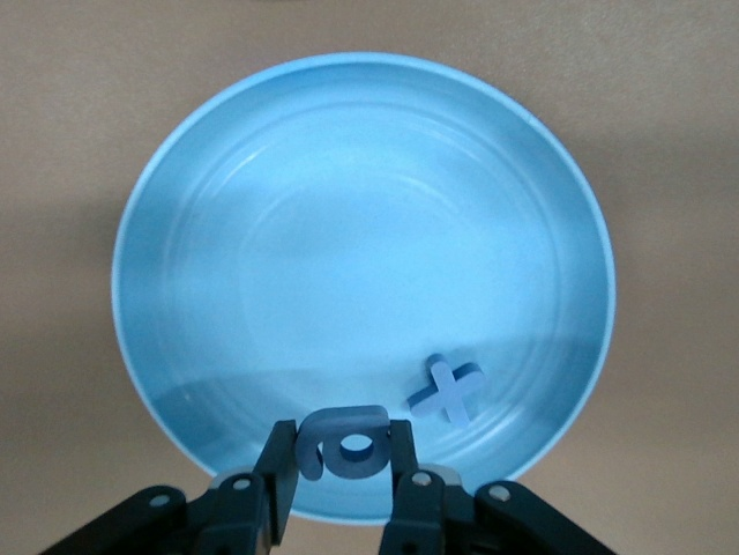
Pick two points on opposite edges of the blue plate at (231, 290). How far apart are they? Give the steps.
Real size: about 19.1 cm
Edge pixels: (114, 252), (615, 284)
Size in the image = sqrt((615 - 114)^2 + (284 - 252)^2) = 502 px
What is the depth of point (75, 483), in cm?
23.3
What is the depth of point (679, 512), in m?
0.233
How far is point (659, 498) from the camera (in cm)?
23.1
